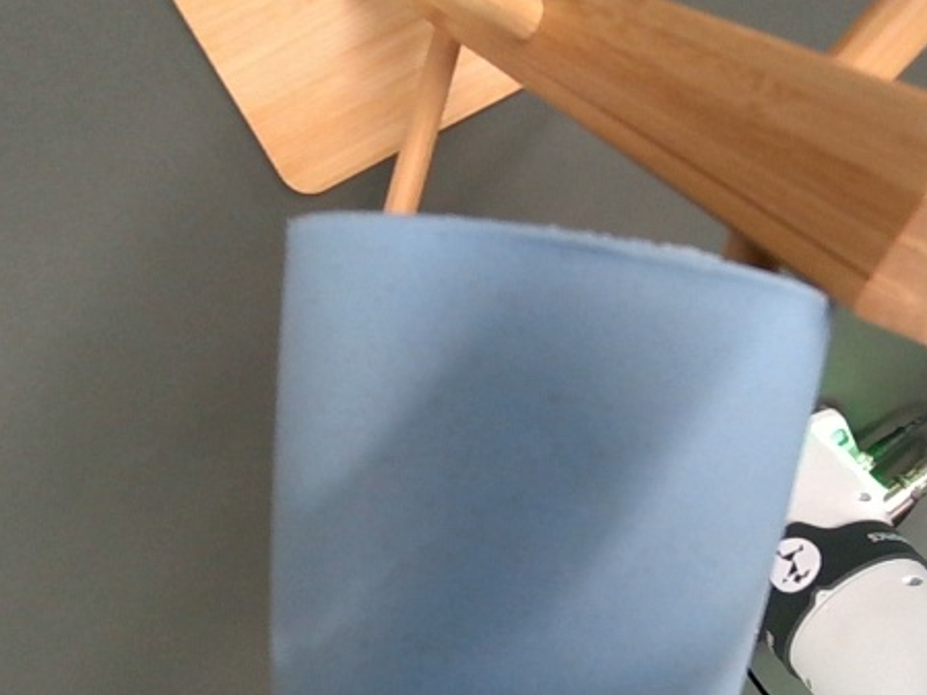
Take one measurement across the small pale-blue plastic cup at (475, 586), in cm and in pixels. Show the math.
True size ≈ 6.5 cm
Edges: (272, 577), (765, 600)
Apparent size = √((765 − 272)² + (600 − 577)²) = 494 px
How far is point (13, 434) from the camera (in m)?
0.404
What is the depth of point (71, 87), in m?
0.330
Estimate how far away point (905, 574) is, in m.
0.502
